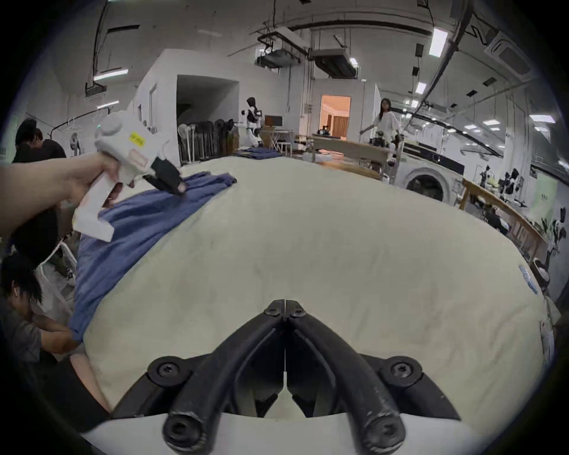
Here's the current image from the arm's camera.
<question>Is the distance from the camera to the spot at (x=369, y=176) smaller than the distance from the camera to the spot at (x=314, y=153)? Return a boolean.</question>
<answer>true</answer>
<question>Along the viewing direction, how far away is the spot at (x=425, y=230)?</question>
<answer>approximately 14.0 inches</answer>
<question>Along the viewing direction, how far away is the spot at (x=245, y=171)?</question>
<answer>approximately 26.4 inches</answer>
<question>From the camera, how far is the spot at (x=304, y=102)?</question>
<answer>approximately 196.0 inches</answer>
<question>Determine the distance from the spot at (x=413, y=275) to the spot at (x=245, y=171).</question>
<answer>approximately 26.3 inches</answer>
